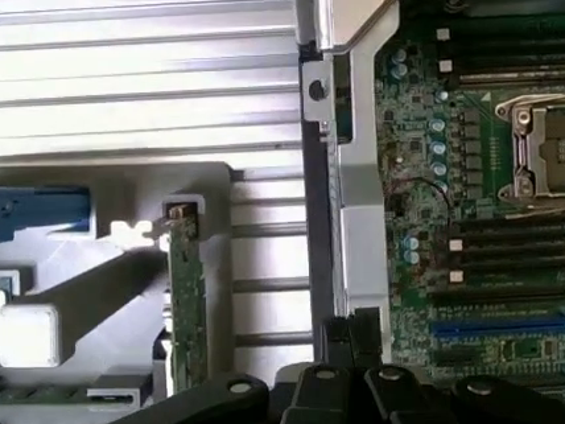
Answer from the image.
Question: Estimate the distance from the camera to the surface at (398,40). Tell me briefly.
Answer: 33.7 centimetres or so.

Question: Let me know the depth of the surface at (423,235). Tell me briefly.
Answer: About 34.6 centimetres from the camera.

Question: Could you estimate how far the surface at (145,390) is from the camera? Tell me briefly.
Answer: Roughly 36.8 centimetres from the viewpoint.

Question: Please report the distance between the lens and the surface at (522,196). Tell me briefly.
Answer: Roughly 33.5 centimetres from the viewpoint.

